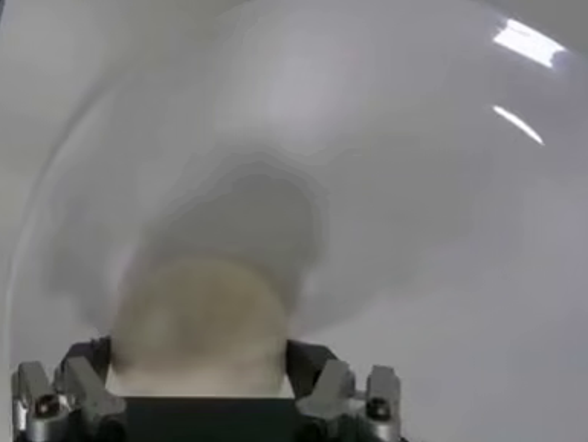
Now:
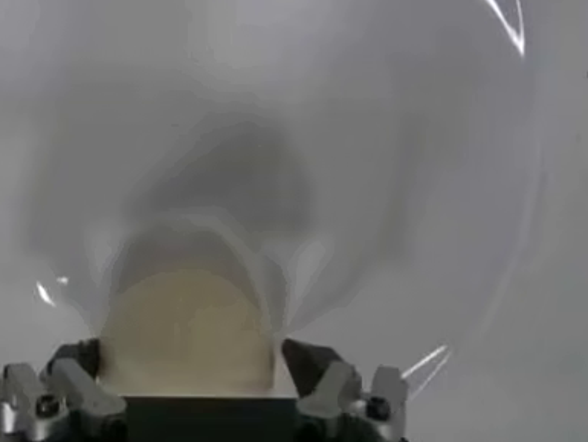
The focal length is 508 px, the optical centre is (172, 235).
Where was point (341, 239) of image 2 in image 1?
[515, 437]
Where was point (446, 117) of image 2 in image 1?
out of view
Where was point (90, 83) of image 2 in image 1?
[270, 273]
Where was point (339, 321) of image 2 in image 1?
out of view
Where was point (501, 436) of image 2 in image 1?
out of view
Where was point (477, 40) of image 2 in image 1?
out of view
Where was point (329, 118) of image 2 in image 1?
[502, 315]
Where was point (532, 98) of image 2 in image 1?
out of view
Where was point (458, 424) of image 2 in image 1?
out of view
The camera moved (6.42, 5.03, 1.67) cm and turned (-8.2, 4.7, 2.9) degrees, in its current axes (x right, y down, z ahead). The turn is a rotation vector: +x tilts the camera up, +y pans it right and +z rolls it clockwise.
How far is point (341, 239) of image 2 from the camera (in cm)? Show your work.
In image 1: (515, 437)
Lens distortion: small
Corrected for the turn = (515, 437) rotated by (8.2, -4.7, -2.9) degrees = (452, 334)
Disparity in x = 452 - 341 = 111 px
Pixels from centre = 452 - 172 = 280 px
Depth = (focal length * move right - pixels from centre * move ahead) / disparity = (508 * 6.42 - 280 * 1.67) / 111 = (3261.36 - 467.6) / 111 = 2793.76 / 111 = 25.2 cm
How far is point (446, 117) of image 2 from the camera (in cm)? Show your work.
In image 1: out of view, so can't triangulate
Estimated depth: about 23.6 cm
